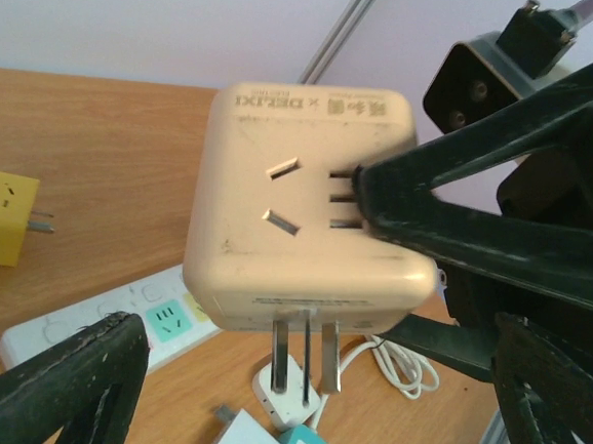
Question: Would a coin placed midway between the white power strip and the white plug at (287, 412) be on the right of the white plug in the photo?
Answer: No.

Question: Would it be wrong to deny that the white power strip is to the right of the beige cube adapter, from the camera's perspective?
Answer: No.

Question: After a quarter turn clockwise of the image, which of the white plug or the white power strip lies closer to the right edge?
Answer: The white power strip.

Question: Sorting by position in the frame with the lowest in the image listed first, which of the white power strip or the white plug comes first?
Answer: The white plug.

